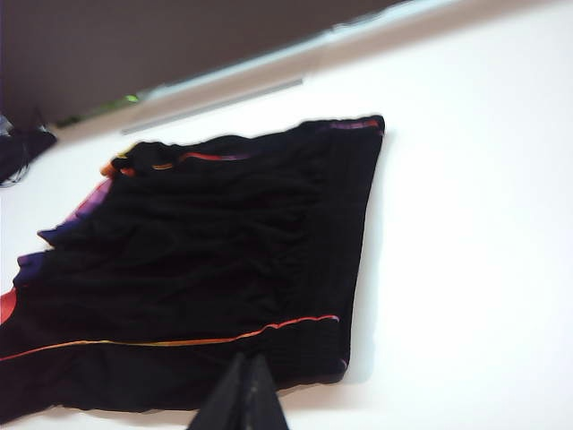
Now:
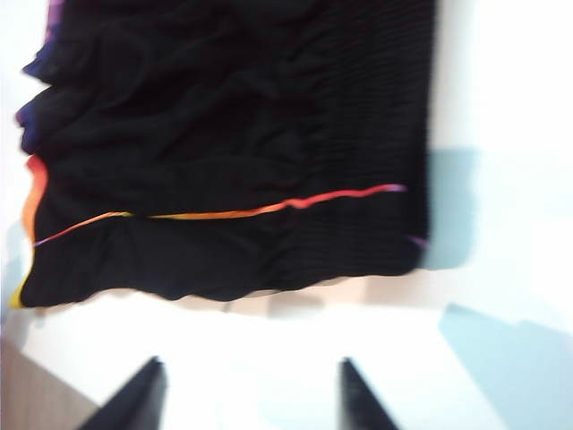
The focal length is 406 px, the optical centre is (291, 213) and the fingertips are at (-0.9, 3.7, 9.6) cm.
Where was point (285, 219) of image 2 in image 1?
[259, 340]
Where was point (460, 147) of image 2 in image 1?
[371, 317]
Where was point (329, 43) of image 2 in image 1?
[305, 254]
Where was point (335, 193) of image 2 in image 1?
[301, 319]
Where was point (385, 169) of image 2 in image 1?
[332, 309]
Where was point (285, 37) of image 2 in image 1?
[280, 248]
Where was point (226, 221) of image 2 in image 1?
[205, 347]
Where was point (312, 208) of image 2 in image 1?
[284, 328]
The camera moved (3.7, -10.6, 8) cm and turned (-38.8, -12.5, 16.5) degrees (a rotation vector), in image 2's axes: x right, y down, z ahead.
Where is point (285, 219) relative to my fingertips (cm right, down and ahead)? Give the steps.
Match in image 1: (259, 340)
Lens distortion: small
Without the rotation = (259, 340) rotated by (38.8, 12.5, -16.5) degrees = (347, 47)
Parallax in y = 47 − 219 = -172 px
Pixels from centre = 47 − 213 = -166 px
Depth = (focal length × move down − pixels from centre × move ahead) / parallax = (406 × (-10.6) − (-166) × 8) / (-172) = (-4303.6 − (-1328)) / (-172) = -2975.6 / (-172) = 17.3 cm
Right of the camera = (x − centre x) × depth / focal length = (285 − 291) × 17.3 / 406 = -0.3 cm
Down from the camera = (y − centre y) × depth / focal length = (219 − 213) × 17.3 / 406 = 0.3 cm
Offset = (right, down, depth) − fingertips = (-0.3, 0.3, 17.3) − (-0.9, 3.7, 9.6) = (0.6, -3.4, 7.7) cm
Is that point where the fingertips would close? no
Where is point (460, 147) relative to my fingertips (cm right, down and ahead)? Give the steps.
Match in image 1: (371, 317)
Lens distortion: small
Without the rotation = (371, 317) rotated by (38.8, 12.5, -16.5) degrees = (469, -21)
Parallax in y = -21 − 147 = -168 px
Pixels from centre = -21 − 213 = -234 px
Depth = (focal length × move down − pixels from centre × move ahead) / parallax = (406 × (-10.6) − (-234) × 8) / (-168) = (-4303.6 − (-1872)) / (-168) = -2431.6 / (-168) = 14.5 cm
Right of the camera = (x − centre x) × depth / focal length = (460 − 291) × 14.5 / 406 = 6.0 cm
Down from the camera = (y − centre y) × depth / focal length = (147 − 213) × 14.5 / 406 = -2.4 cm
Offset = (right, down, depth) − fingertips = (6.0, -2.4, 14.5) − (-0.9, 3.7, 9.6) = (6.9, -6.1, 4.9) cm
Is that point where the fingertips would close? no
